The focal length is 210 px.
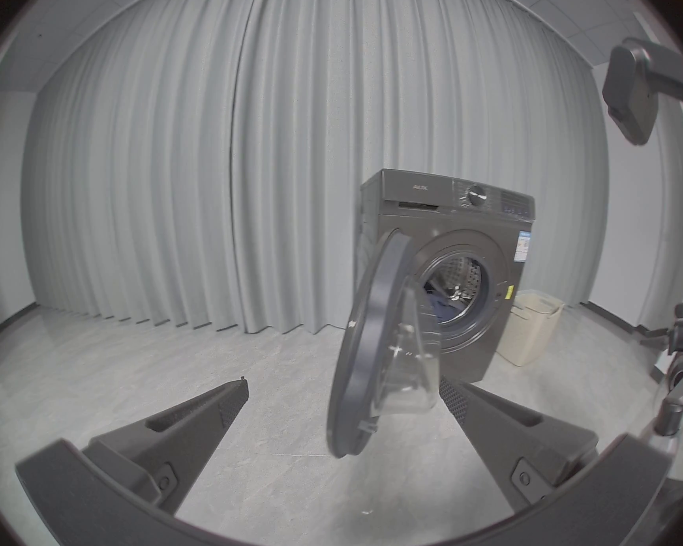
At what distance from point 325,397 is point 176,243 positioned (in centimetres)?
113.9

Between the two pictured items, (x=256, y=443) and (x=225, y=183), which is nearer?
(x=256, y=443)

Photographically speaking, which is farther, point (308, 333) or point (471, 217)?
point (308, 333)

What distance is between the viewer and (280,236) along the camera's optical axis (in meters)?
1.05

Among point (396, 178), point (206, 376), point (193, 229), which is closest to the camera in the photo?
point (396, 178)

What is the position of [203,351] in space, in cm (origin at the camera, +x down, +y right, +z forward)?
(44.5, -78.3, 97.9)

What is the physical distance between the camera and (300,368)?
0.94 metres

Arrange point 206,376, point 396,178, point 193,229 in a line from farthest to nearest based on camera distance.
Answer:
point 193,229, point 206,376, point 396,178

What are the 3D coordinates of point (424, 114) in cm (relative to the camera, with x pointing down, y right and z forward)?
(-85.0, 44.3, 88.7)

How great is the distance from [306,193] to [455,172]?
81.6 cm

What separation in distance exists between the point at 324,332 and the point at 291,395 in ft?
1.66

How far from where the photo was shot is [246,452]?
50.3 centimetres

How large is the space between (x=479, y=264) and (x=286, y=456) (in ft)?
3.01

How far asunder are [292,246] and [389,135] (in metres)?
0.77

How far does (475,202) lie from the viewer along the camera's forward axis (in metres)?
0.53

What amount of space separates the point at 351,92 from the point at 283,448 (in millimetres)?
1553

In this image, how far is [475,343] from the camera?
0.71 meters

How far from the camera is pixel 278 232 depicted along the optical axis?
1.03m

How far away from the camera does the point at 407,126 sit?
3.057 feet

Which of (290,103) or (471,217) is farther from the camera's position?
(290,103)

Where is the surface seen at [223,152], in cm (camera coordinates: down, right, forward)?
(-61.6, -59.3, 86.0)

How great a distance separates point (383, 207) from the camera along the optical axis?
0.54 meters

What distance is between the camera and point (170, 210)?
90.9 cm
